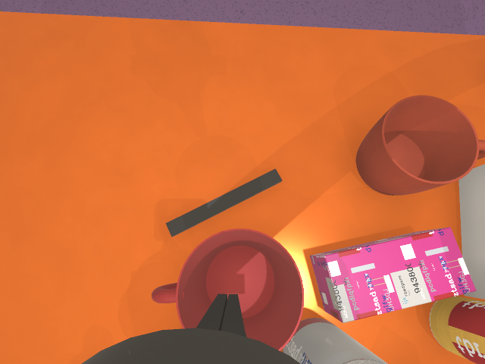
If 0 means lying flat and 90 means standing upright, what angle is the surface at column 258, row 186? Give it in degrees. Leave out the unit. 1
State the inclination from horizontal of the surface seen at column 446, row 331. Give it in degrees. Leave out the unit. 90
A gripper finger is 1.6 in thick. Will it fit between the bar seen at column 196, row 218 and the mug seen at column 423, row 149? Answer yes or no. Yes.
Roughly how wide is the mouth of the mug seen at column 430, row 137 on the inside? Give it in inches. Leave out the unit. 3.3
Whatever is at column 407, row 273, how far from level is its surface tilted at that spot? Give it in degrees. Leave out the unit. 0
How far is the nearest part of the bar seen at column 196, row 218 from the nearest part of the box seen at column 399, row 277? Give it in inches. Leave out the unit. 3.4
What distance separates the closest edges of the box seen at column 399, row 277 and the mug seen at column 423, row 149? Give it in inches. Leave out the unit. 1.5
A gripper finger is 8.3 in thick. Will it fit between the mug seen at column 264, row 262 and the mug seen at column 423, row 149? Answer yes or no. No.
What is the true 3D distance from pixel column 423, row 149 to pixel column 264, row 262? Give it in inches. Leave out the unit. 8.8
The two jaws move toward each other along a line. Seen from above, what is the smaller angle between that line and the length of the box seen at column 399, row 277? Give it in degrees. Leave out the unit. 13
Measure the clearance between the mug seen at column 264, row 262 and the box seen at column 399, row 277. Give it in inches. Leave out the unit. 1.4
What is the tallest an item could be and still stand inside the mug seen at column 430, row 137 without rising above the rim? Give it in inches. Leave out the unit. 2.6
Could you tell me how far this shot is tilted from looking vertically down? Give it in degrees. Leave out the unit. 15
